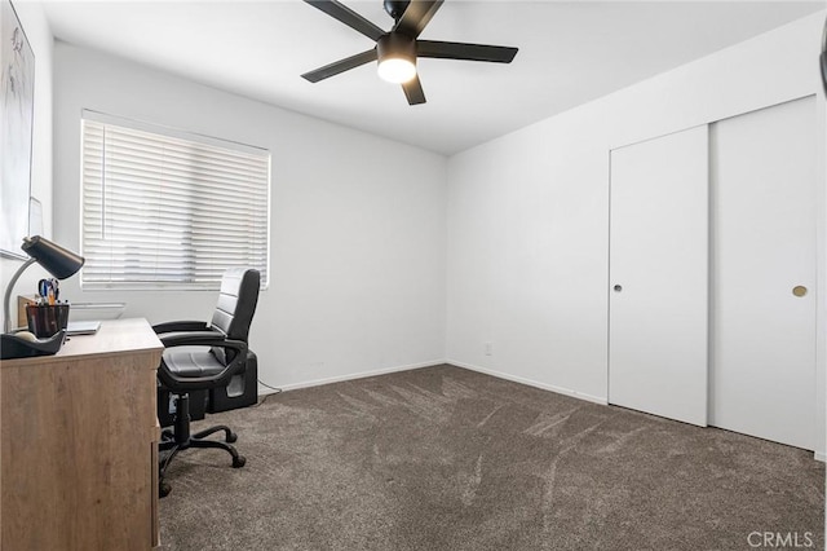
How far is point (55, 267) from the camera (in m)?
1.31
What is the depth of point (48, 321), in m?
1.33
